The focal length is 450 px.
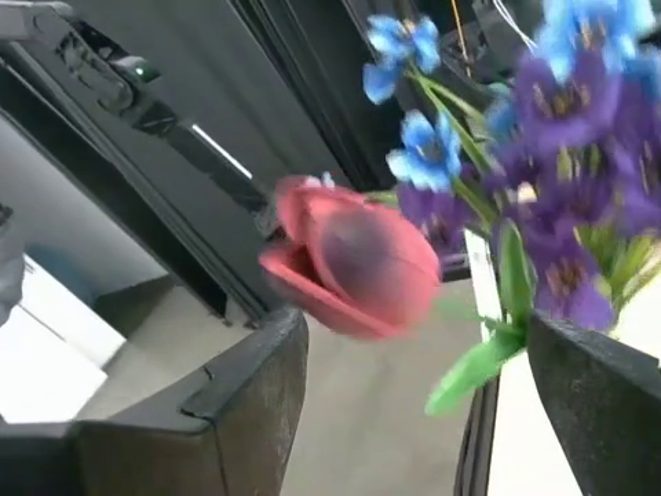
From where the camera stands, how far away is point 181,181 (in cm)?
213.3

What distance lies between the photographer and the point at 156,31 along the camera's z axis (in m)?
2.019

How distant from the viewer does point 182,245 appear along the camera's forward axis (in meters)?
2.594

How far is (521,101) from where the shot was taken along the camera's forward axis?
0.131 meters

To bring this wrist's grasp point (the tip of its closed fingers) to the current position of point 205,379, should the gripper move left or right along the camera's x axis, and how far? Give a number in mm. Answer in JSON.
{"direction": "left", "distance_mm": 43}

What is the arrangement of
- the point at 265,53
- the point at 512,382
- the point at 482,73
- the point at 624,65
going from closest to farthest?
the point at 624,65 < the point at 512,382 < the point at 265,53 < the point at 482,73

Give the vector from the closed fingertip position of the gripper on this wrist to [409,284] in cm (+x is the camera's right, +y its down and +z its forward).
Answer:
(-0.4, -1.0, 0.3)

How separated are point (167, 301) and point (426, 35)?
11.736 ft

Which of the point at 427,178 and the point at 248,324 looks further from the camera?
the point at 248,324

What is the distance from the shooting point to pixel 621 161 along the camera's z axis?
11.8 cm

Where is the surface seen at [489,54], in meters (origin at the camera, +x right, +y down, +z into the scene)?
(1.131, -1.377, 3.048)

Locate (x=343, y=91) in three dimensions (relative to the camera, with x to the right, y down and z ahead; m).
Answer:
(0.084, -0.916, 2.622)

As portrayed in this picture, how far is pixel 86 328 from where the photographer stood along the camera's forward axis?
3221mm

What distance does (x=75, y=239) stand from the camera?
3.466 metres

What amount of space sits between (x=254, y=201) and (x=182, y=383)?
54.1 cm

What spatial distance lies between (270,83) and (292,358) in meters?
2.446

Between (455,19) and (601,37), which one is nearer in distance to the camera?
(601,37)

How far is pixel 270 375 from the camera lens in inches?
3.09

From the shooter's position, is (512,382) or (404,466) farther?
(404,466)

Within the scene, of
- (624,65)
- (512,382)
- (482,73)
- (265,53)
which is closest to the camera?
(624,65)

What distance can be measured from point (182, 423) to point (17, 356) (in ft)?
11.097

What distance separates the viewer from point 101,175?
2.379 m

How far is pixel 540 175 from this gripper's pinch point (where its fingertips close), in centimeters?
6.5

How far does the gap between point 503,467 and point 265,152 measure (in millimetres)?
2180

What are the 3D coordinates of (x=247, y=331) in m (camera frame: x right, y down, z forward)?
(-0.449, 0.460, 2.527)

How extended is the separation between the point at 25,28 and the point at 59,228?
3.333 meters

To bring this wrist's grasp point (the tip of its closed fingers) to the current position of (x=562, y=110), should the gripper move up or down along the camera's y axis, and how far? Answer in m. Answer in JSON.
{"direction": "up", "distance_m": 0.058}
